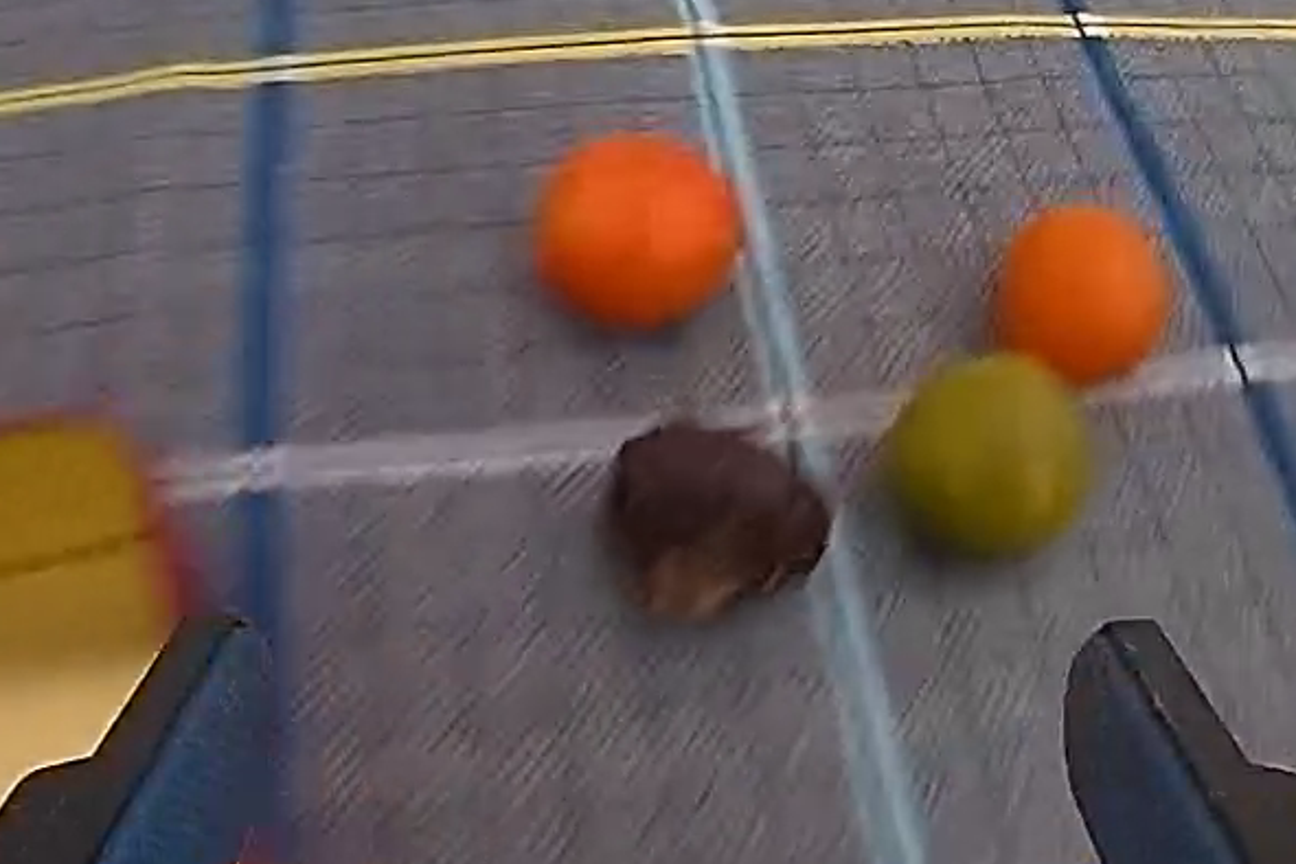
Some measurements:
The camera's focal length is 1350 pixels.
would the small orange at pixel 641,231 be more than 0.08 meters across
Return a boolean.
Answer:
False
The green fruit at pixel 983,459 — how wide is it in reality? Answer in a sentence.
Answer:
To grasp the green fruit at pixel 983,459, the gripper must open about 0.036 meters.
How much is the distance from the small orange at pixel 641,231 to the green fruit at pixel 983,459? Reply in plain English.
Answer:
Straight-line distance, the small orange at pixel 641,231 to the green fruit at pixel 983,459: 0.077 meters.
